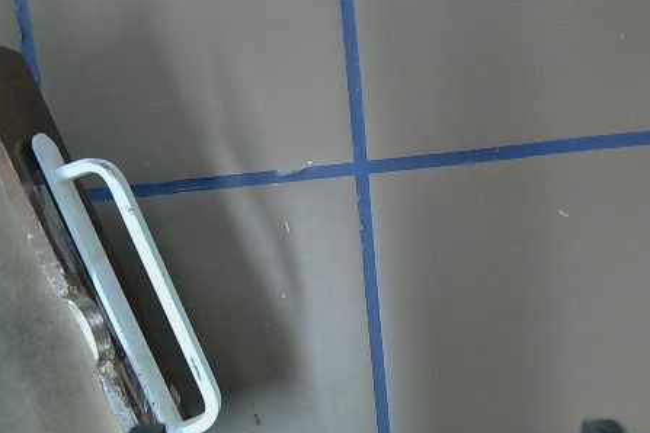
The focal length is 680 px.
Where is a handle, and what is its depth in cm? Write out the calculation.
Pixel: (61, 173)
Opposite edges: (77, 159), (201, 432)
Size in the image = sqrt((201 - 77)^2 + (432 - 159)^2) = 300 px
Physical size ≈ 16.4 cm
Distance = focal length * physical size / size in the image = 680 * 16.4 / 300 = 37.2 cm
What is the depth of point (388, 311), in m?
0.527
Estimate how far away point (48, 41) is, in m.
0.505
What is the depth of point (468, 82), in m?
0.492
